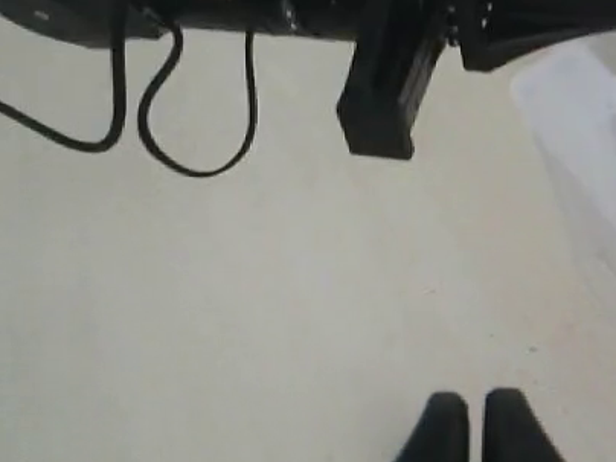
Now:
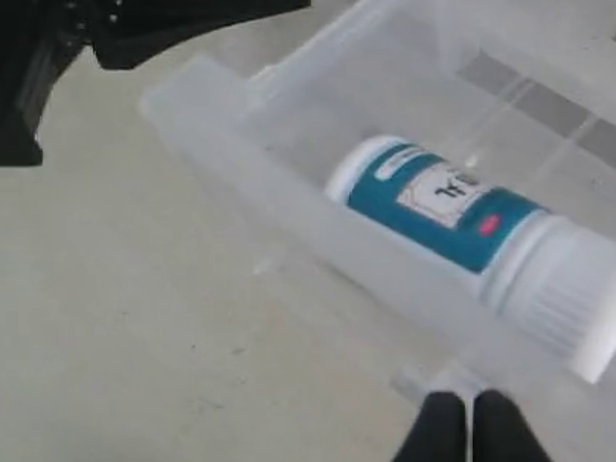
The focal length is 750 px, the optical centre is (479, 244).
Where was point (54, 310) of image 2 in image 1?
[374, 276]
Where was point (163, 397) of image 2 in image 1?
[460, 379]
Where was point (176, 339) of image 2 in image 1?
[476, 324]
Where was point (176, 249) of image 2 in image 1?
[485, 235]
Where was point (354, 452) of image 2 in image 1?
out of view
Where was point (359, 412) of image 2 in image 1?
out of view
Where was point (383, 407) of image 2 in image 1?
out of view
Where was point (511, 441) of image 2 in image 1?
on the gripper
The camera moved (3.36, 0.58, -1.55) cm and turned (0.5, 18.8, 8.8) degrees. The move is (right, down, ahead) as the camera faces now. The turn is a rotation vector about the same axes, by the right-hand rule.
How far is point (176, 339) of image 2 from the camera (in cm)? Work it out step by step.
Same point in image 1: (476, 324)
Lens distortion: small
Corrected for the turn = (476, 324) rotated by (-0.5, -18.8, -8.8) degrees = (235, 354)
Parallax in x = 235 − 176 = 59 px
Pixels from centre = 235 − 479 = -244 px
Depth = (focal length × move right − pixels from centre × move ahead) ÷ parallax = (750 × 3.36 − (-244) × (-1.55)) ÷ 59 = (2520 − 378.2) ÷ 59 = 2141.8 ÷ 59 = 36.3 cm
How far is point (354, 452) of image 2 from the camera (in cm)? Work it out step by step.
Same point in image 1: out of view, so can't triangulate
Depth ≈ 33.1 cm
